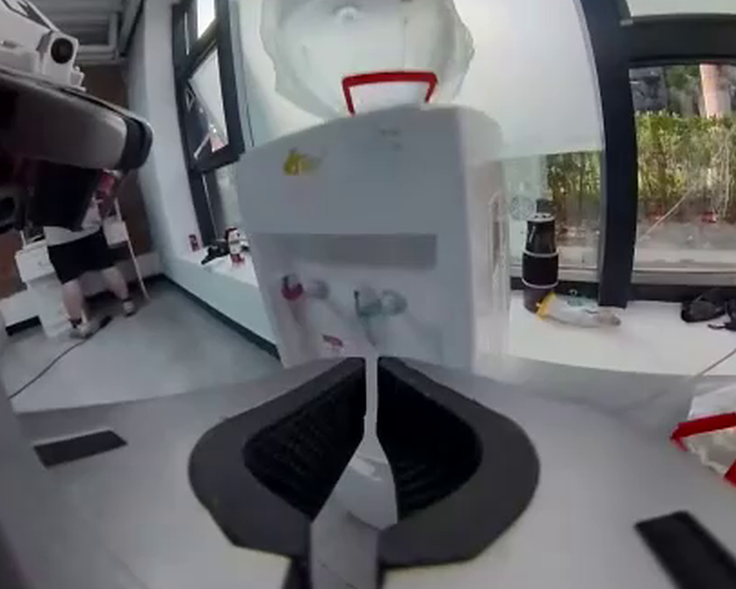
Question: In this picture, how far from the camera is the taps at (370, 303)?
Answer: 26.1 centimetres

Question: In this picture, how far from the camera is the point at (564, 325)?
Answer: 59.9 centimetres

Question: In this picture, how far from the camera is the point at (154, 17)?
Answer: 117.2 centimetres

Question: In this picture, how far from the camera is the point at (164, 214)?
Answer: 187.8 centimetres

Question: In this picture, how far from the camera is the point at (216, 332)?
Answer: 161.1 centimetres

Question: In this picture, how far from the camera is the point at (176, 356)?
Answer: 140.9 centimetres

